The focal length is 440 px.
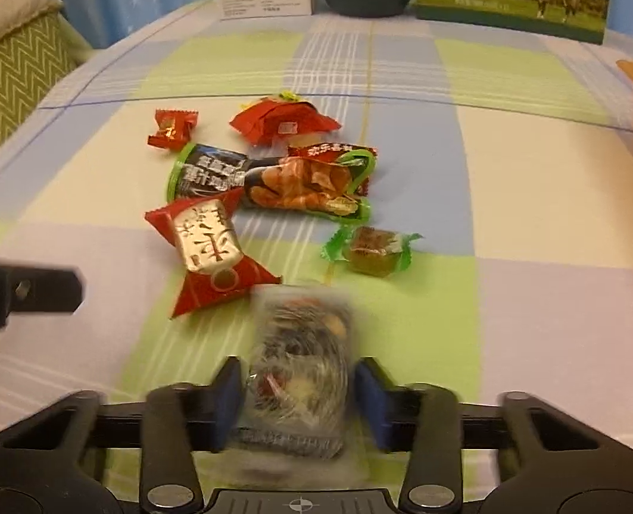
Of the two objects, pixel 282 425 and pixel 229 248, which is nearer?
pixel 282 425

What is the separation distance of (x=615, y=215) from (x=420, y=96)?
183mm

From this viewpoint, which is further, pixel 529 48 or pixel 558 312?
pixel 529 48

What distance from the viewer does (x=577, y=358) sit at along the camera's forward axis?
169 mm

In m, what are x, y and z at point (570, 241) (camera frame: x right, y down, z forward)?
(0.142, -0.009, 0.221)

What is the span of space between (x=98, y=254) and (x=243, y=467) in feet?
0.53

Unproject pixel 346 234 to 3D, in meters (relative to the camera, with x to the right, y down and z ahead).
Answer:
(0.014, -0.011, 0.213)

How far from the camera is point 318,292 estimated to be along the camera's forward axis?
0.530 feet

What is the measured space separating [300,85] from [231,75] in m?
0.08

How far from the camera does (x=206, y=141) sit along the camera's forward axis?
31.0cm

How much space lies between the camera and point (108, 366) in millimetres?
180

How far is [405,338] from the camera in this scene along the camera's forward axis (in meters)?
0.18

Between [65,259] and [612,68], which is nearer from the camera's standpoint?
[65,259]

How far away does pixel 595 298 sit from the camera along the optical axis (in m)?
0.19

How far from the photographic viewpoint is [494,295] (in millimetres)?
198

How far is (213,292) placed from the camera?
0.621ft

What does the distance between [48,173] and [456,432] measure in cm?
34.0
